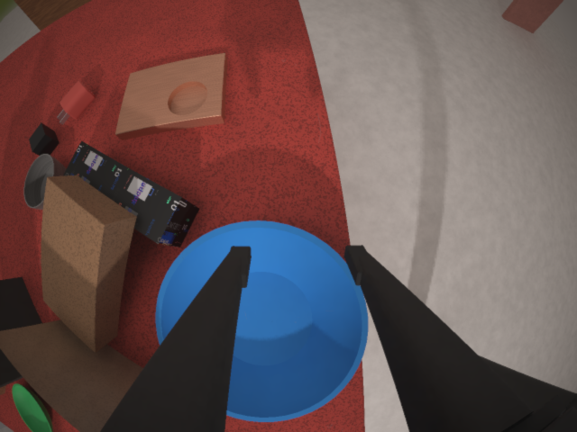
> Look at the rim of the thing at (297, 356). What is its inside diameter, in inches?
5
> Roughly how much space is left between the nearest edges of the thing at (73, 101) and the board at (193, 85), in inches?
2
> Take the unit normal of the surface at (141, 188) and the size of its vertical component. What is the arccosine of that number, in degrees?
0
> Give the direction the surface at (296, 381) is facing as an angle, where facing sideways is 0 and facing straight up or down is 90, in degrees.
46
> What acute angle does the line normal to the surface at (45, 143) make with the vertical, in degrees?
89
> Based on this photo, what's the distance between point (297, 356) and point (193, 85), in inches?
10
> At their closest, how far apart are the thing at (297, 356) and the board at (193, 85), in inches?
4
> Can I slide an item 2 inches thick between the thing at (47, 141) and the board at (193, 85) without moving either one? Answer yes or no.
yes
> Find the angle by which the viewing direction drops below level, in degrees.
80
